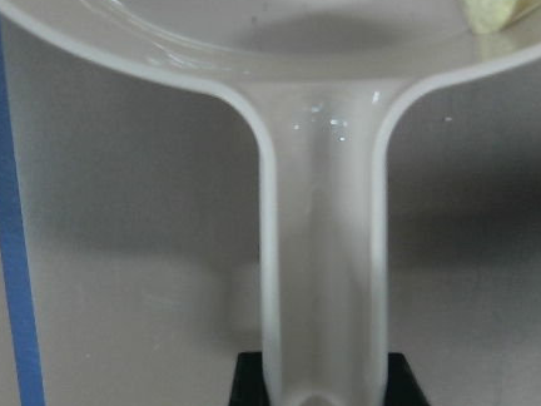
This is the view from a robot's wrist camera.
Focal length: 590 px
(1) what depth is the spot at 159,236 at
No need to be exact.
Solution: 22 centimeters
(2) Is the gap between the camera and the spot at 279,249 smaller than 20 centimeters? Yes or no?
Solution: yes
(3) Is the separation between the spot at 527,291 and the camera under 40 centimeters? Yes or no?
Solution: yes
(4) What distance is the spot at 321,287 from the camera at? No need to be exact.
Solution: 16 centimeters
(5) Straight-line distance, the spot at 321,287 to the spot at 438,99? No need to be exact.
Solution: 9 centimeters
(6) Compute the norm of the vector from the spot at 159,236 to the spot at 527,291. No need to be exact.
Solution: 14 centimeters
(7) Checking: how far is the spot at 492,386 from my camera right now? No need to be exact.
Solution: 23 centimeters
